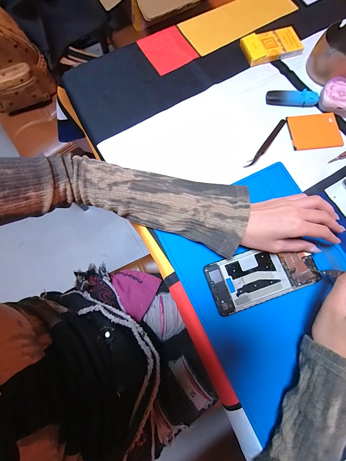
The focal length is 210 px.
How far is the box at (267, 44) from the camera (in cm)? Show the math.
Opposite edges: (243, 52), (298, 38)
True span ≈ 10.8 cm
Span in pixels = √((298 - 243)² + (52 - 38)²) = 57 px
Distance from the camera = focal length · true span / span in pixels = 210 · 10.8 / 57 = 39.8 cm
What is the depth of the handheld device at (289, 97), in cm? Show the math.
Opposite edges: (265, 98), (319, 98)
True span ≈ 9.4 cm
Span in pixels = 319 - 265 = 54 px
Distance from the camera = focal length · true span / span in pixels = 210 · 9.4 / 54 = 36.6 cm
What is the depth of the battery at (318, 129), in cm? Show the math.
Opposite edges: (289, 134), (339, 130)
True span ≈ 8.4 cm
Span in pixels = √((339 - 289)² + (134 - 130)²) = 50 px
Distance from the camera = focal length · true span / span in pixels = 210 · 8.4 / 50 = 35.3 cm
